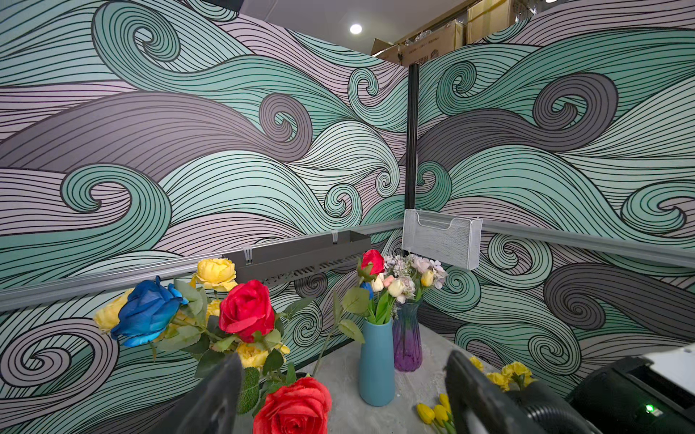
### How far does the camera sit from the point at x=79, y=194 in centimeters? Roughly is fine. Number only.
47

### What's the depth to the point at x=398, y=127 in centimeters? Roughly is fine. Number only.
94

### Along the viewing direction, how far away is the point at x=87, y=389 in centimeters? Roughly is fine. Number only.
52

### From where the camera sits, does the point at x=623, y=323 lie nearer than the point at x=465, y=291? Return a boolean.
true

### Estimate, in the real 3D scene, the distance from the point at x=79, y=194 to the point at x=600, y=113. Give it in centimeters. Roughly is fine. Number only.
112

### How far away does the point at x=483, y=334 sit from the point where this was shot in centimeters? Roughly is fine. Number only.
85

